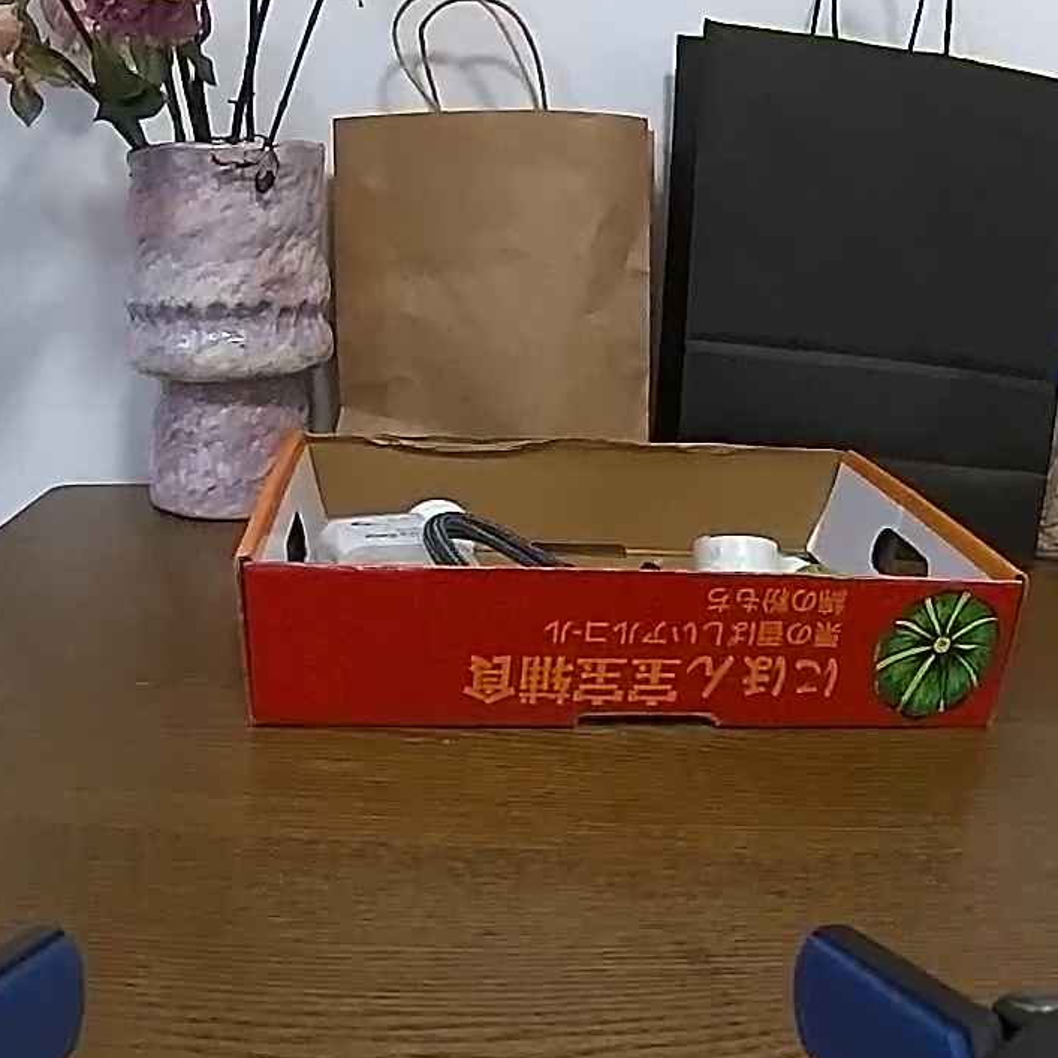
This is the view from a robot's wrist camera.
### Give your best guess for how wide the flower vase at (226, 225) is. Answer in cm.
about 12.8 cm

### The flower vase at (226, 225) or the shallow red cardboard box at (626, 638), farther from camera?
the flower vase

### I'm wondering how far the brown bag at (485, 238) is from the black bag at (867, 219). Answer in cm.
about 24.1 cm

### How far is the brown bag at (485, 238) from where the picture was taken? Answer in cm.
about 67.7 cm

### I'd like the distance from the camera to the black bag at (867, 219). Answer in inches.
about 23.9 in

